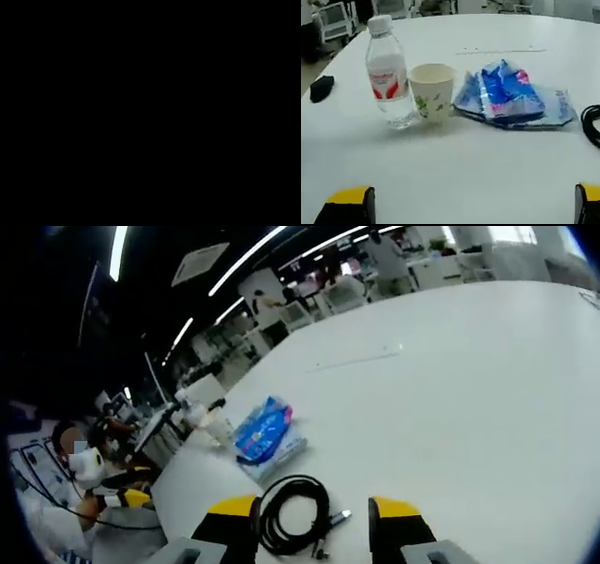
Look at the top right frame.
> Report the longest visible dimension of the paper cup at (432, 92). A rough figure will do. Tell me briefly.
Best guess, 4 inches.
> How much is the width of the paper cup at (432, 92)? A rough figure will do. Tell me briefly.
2 inches, roughly.
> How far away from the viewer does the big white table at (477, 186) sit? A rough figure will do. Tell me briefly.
Roughly 9 inches.
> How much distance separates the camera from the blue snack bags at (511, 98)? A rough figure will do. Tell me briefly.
Estimated at 13 inches.
